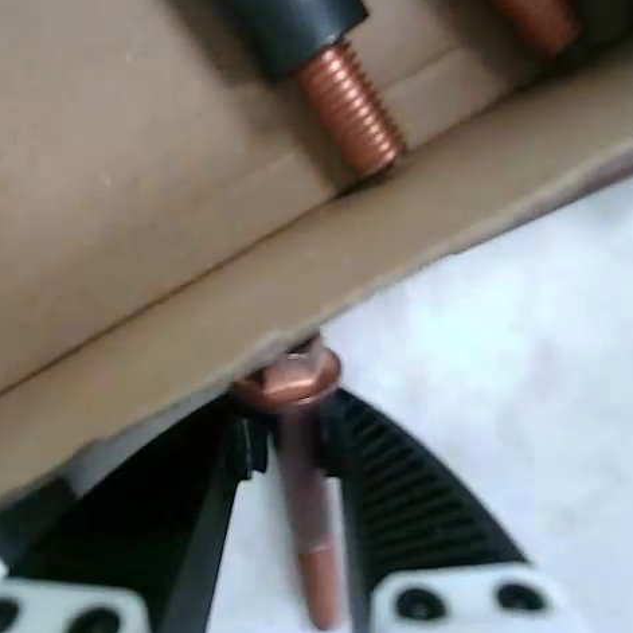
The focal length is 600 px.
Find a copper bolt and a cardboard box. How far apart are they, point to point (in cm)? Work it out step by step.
Copper bolt: at (339, 89), depth ≈ 9.7 cm
Cardboard box: at (112, 226), depth ≈ 11.5 cm
Offset in the image plane ≈ 4.6 cm
Depth offset = 11.5 − 9.7 = 1.8 cm
Total distance = √(offset in the image plane² + depth offset²) = √(4.6² + 1.8²) = 4.9 cm
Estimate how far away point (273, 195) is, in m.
0.11
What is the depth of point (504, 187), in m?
0.07
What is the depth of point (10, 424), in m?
0.10
